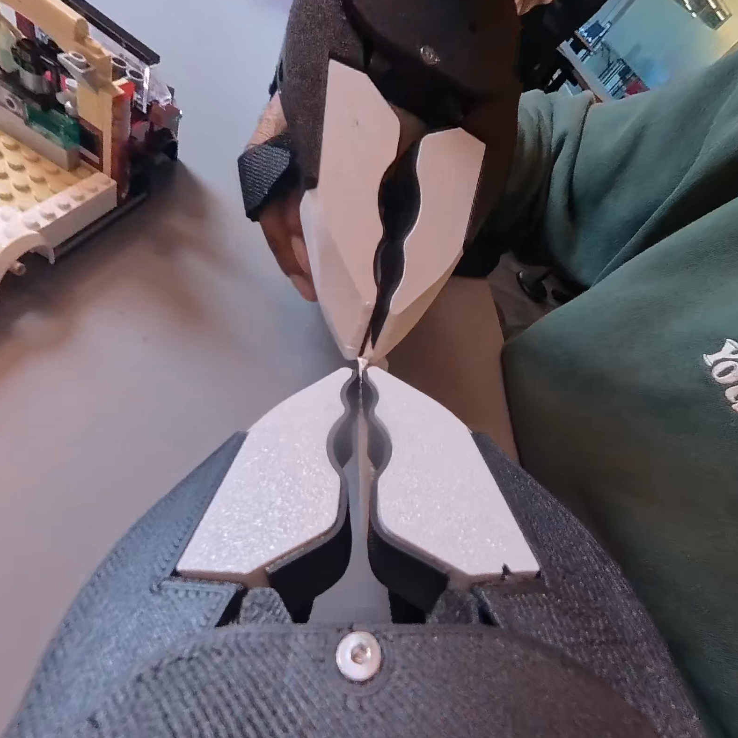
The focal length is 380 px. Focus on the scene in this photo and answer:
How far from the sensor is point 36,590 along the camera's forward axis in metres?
0.106

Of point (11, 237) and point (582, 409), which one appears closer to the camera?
point (11, 237)

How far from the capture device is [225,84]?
307 mm

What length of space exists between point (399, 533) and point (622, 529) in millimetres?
195

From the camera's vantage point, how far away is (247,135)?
288 mm

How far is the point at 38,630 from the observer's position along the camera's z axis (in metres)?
0.102

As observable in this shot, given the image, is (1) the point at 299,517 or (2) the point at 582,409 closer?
(1) the point at 299,517

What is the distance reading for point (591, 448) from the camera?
22.5cm

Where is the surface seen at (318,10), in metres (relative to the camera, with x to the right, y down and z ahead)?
(-0.016, -0.108, 0.125)

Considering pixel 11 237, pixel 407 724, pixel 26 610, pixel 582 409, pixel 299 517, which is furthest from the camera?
pixel 582 409

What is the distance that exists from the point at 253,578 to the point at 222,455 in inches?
1.32

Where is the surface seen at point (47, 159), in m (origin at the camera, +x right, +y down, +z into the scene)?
(-0.137, -0.088, 0.165)

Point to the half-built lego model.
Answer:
(10, 153)

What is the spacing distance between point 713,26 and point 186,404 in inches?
285.08

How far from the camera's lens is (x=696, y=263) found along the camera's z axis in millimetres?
231

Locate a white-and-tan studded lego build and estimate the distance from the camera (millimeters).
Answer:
(0, 182), 149 millimeters

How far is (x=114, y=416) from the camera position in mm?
143

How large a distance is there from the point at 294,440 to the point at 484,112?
141 mm

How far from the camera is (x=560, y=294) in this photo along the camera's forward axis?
221.4cm
